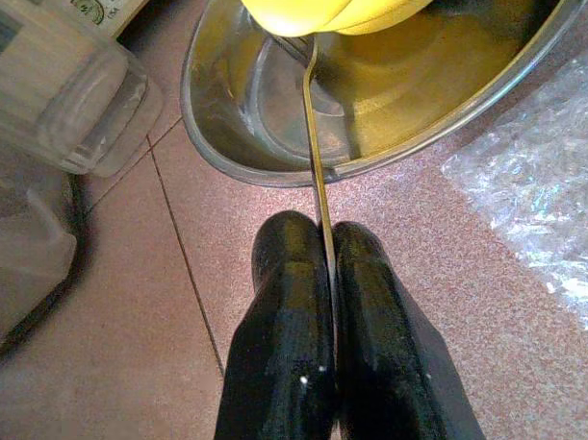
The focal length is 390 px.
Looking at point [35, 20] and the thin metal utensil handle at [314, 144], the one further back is point [35, 20].
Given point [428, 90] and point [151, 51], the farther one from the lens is point [151, 51].
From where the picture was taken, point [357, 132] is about 0.14m away.
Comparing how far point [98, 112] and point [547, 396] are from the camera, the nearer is point [547, 396].
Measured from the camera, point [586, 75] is 0.10m away.
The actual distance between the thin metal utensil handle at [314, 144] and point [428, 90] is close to 0.04m.
